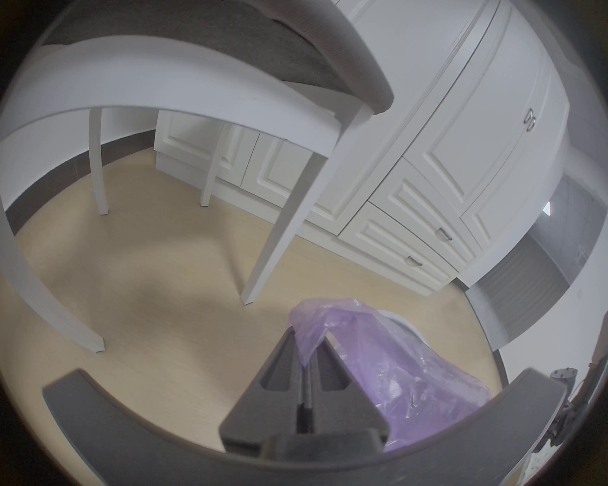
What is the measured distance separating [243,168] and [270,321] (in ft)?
1.521

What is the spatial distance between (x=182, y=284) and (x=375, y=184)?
60.4cm

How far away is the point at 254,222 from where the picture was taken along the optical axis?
0.585 metres

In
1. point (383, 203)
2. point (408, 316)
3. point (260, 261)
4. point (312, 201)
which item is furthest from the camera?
point (408, 316)

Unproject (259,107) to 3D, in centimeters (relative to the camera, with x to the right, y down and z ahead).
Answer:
(-2.9, -8.9, 8.7)

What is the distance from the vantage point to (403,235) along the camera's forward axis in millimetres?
595

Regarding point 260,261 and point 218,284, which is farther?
point 218,284

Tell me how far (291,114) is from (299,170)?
1.328 feet

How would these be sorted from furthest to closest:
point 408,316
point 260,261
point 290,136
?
point 408,316, point 260,261, point 290,136

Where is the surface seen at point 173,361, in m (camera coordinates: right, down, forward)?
(-0.233, 0.211, 0.203)

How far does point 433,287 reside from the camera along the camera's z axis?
0.799 m

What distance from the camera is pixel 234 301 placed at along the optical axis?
35.3 cm

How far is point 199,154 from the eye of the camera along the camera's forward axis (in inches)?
18.04

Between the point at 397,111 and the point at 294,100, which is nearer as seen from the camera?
the point at 294,100

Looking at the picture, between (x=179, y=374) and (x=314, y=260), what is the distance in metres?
0.512

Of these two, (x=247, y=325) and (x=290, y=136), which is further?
(x=247, y=325)

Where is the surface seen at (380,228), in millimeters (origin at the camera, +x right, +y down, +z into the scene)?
(291, -56, 588)

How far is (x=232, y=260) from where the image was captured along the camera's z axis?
0.430 m

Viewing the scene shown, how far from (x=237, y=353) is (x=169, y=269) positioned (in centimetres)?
24.6

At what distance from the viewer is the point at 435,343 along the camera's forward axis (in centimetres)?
59.8

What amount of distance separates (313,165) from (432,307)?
1.139 meters

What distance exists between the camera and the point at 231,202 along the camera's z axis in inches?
22.84

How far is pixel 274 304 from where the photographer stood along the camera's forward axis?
40.1 cm
